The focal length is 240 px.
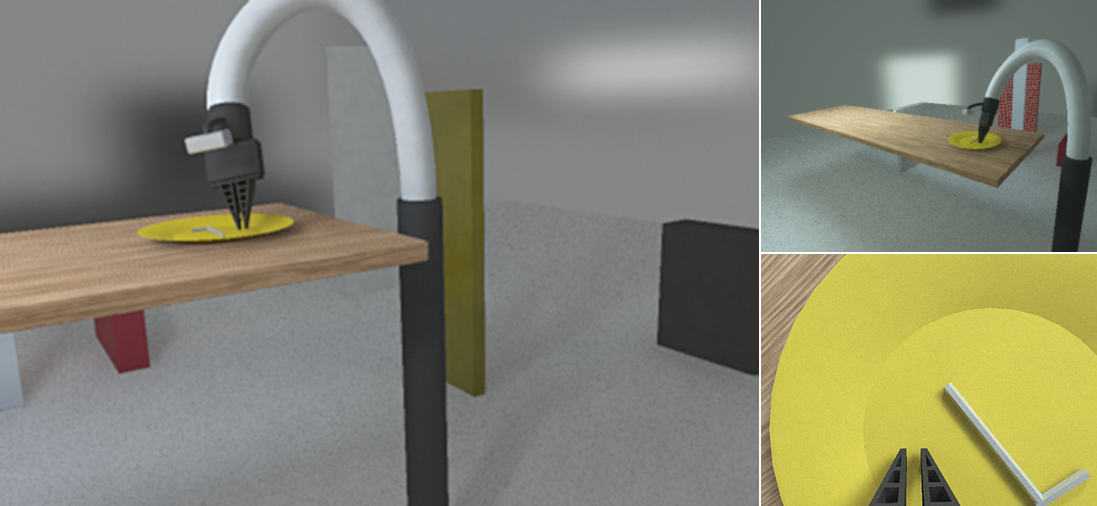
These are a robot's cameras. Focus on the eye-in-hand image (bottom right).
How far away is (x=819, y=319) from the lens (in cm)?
13.2

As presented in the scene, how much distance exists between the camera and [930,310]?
134mm

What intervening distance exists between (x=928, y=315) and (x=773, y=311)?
0.102m

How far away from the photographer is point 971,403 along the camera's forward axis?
134mm

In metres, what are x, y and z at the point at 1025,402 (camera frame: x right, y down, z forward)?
(0.052, 0.013, 0.131)

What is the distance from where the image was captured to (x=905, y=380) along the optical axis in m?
0.138

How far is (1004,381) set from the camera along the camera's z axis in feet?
0.434

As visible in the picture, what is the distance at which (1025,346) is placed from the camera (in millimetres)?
131

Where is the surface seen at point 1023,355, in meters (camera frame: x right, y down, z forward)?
(0.051, -0.013, 0.131)

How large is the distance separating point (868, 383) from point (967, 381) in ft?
0.190

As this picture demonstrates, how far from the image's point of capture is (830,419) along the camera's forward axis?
0.138 meters

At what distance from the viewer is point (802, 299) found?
5.86 inches

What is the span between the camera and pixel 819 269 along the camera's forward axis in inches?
5.79

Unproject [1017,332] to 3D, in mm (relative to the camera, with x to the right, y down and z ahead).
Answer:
(47, -25, 131)
